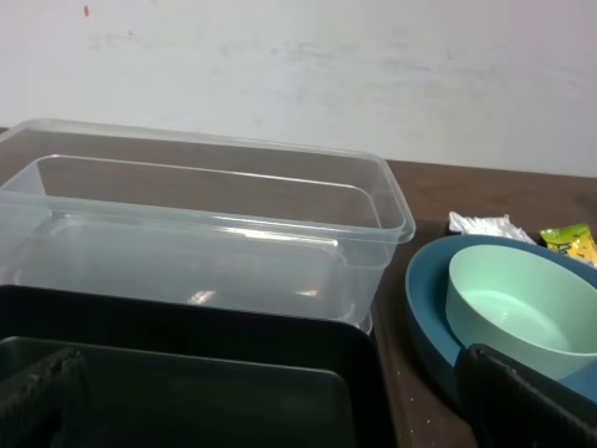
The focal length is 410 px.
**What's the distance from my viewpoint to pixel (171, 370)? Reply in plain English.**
The depth of pixel (171, 370) is 267mm.

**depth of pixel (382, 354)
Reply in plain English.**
Relative to the camera, pixel (382, 354) sits at a depth of 308mm.

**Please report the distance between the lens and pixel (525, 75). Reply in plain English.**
Pixel (525, 75) lies at roughly 588mm from the camera.

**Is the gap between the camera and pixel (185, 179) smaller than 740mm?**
yep

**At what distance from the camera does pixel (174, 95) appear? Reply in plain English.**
Along the camera's viewing axis, pixel (174, 95) is 548mm out.

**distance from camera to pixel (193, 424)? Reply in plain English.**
From the lens, pixel (193, 424) is about 238mm away.

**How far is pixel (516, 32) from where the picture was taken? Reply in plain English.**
From the look of it, pixel (516, 32) is 555mm from the camera.

